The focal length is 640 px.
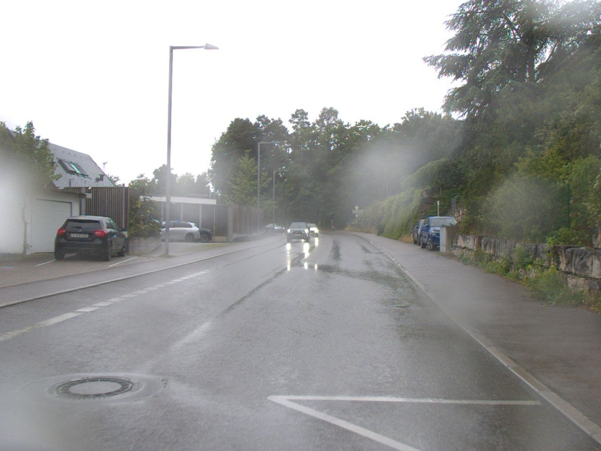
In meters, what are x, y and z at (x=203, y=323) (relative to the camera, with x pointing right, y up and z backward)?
(-1.50, -1.44, -9.93)

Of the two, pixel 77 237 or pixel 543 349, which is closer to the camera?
pixel 543 349

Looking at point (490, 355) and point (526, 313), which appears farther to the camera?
point (526, 313)

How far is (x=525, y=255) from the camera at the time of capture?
50.1ft

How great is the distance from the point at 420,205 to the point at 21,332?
38852 millimetres

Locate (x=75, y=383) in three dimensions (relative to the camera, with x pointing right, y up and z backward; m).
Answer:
(-2.18, -1.45, -6.29)

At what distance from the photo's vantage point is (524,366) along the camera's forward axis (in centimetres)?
681

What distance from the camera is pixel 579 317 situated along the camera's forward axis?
32.0 feet

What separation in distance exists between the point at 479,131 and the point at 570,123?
7783mm

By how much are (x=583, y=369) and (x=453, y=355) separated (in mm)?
1588

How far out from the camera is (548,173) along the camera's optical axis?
15231 millimetres

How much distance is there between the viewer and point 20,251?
75.6 feet

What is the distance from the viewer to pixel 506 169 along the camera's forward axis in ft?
76.8

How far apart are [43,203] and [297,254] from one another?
2962cm

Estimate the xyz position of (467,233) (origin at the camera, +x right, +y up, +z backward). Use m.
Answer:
(6.98, -0.32, -26.35)

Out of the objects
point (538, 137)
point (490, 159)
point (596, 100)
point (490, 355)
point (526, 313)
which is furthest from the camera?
point (490, 159)

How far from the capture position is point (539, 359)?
714cm

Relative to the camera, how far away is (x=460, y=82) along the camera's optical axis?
29.9 meters

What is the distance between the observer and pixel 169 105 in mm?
25832

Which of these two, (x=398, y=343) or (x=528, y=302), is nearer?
(x=398, y=343)

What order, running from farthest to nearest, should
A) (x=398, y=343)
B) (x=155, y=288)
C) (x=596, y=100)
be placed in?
(x=596, y=100)
(x=155, y=288)
(x=398, y=343)

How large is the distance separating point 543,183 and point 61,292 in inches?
442

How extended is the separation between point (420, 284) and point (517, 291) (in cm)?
300
